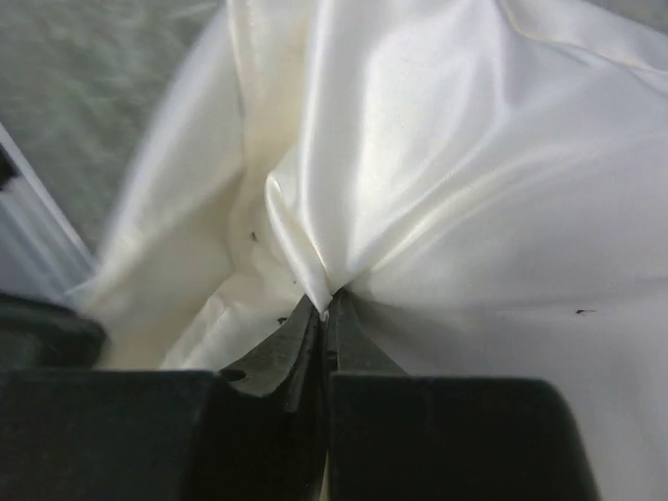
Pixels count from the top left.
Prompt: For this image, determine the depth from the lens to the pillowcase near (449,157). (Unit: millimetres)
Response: 158 mm

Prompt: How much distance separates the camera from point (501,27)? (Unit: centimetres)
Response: 15.6 cm

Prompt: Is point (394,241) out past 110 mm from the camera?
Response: Yes

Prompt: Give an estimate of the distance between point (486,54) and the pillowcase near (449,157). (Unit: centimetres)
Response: 4.2 cm

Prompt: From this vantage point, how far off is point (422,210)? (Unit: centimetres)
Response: 15.9 cm

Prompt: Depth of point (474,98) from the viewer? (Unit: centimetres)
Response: 15.7 cm

